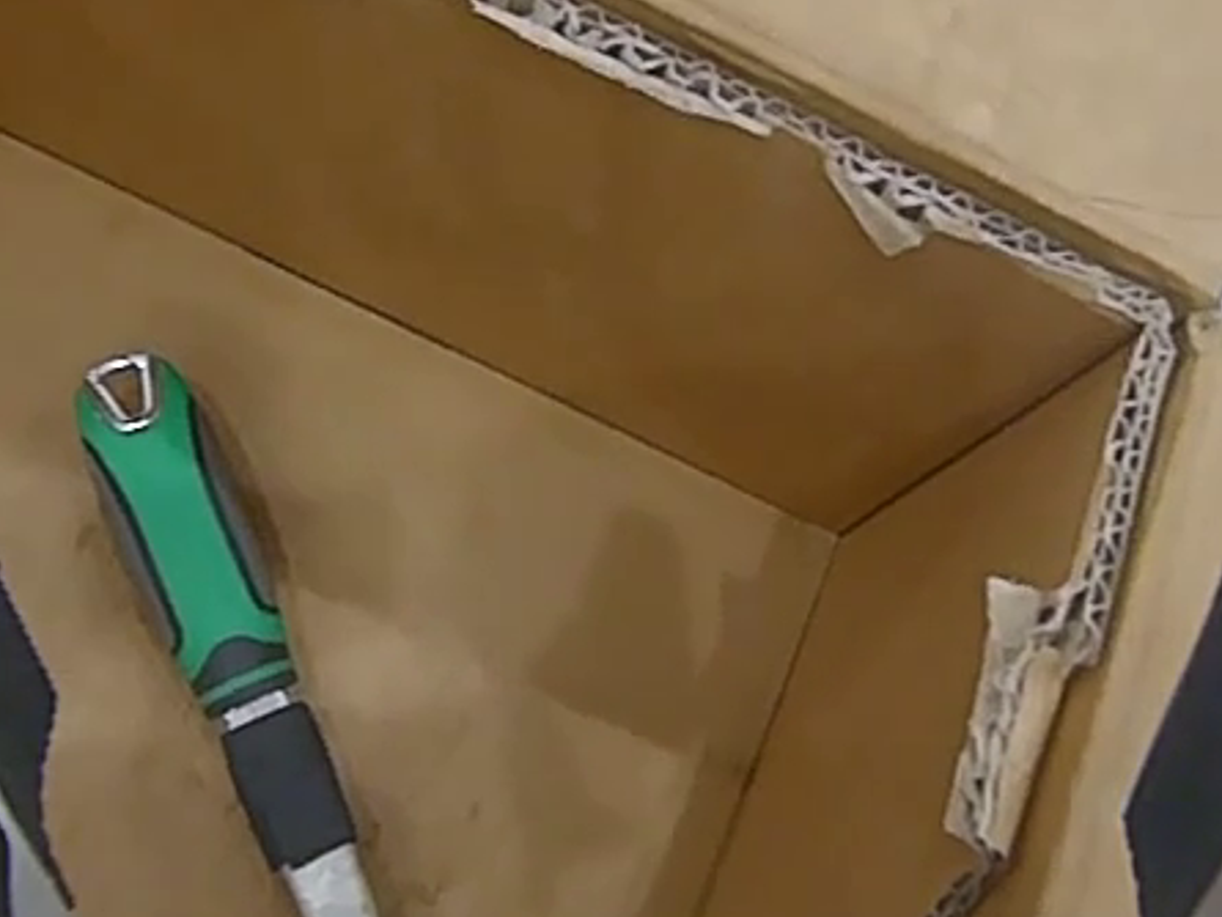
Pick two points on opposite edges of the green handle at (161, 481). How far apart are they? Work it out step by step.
Actual size: about 8.3 cm
Opposite edges: (110, 363), (255, 698)
Size in the image = sqrt((255 - 110)^2 + (698 - 363)^2) = 365 px
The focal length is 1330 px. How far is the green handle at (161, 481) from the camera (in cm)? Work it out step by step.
Distance = focal length * actual size / size in the image = 1330 * 8.3 / 365 = 30.2 cm
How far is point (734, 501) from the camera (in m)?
0.344
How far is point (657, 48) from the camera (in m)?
0.206
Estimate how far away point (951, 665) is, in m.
0.231
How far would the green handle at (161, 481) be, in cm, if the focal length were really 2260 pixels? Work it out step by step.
Distance = focal length * actual size / size in the image = 2260 * 8.3 / 365 = 51.4 cm
